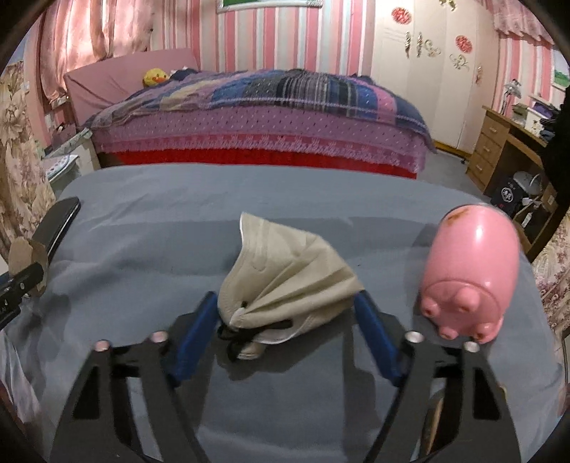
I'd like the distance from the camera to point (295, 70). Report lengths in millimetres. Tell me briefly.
2048 mm, roughly.
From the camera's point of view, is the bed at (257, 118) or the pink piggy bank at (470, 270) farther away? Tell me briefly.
Probably the bed.
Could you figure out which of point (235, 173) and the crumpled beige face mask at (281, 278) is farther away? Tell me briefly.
Point (235, 173), by depth.
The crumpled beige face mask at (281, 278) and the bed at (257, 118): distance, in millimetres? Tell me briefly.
About 929 mm.
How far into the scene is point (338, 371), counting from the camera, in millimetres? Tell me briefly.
Roughly 104 mm.
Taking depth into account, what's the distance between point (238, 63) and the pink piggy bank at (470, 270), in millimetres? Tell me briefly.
Around 3165 mm, point to point.
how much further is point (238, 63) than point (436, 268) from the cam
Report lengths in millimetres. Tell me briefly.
Point (238, 63) is 2076 mm farther back.
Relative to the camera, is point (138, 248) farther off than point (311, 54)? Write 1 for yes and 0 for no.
0
